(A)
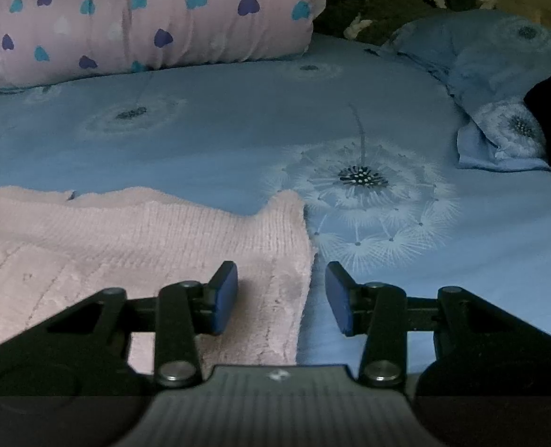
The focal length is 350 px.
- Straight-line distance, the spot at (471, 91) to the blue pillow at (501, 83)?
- about 5.3 cm
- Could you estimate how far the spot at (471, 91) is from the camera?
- about 45.0 cm
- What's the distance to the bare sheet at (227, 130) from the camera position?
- about 42.5 cm
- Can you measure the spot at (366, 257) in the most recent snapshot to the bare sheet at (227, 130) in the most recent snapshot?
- about 26.2 cm
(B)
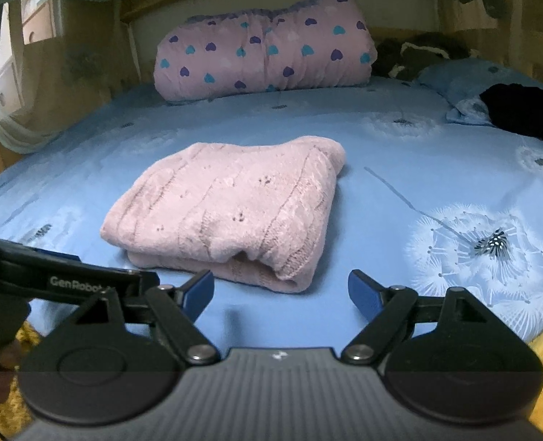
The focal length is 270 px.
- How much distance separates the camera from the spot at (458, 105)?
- about 51.4 cm
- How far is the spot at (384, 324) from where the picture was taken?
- about 6.9 cm
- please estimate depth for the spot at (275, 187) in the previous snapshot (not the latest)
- about 31.5 cm
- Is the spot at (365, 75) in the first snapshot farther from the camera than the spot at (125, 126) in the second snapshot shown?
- no
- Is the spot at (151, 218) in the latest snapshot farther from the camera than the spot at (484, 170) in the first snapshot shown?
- no
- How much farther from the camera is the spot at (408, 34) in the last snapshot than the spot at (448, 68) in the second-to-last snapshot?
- 49.2 cm
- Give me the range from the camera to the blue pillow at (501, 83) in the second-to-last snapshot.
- about 40.9 cm
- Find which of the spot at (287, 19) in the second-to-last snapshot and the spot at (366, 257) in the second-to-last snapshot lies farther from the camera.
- the spot at (287, 19) in the second-to-last snapshot
